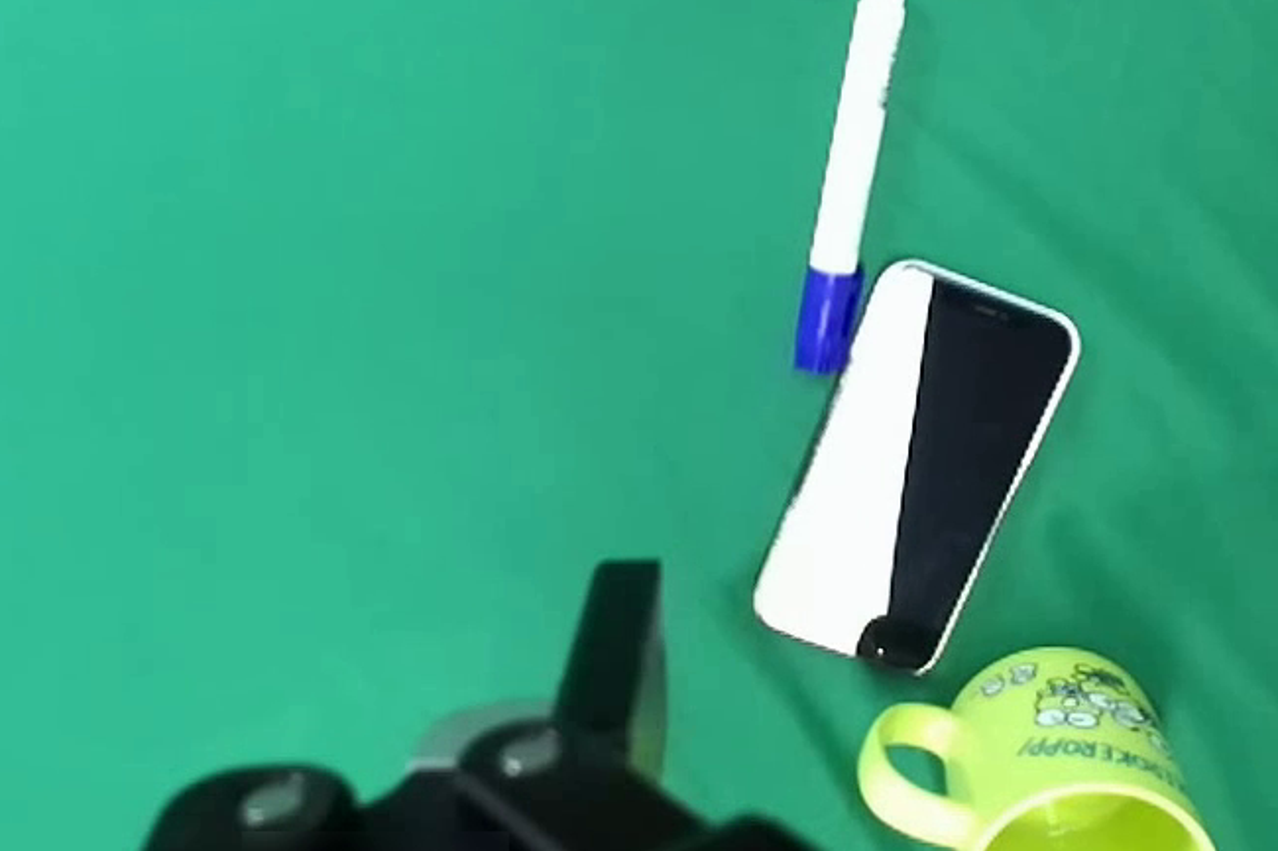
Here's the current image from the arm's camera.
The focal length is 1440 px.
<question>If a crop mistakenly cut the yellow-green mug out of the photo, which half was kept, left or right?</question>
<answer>Left.</answer>
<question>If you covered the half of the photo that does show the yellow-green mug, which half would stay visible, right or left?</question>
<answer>Left.</answer>
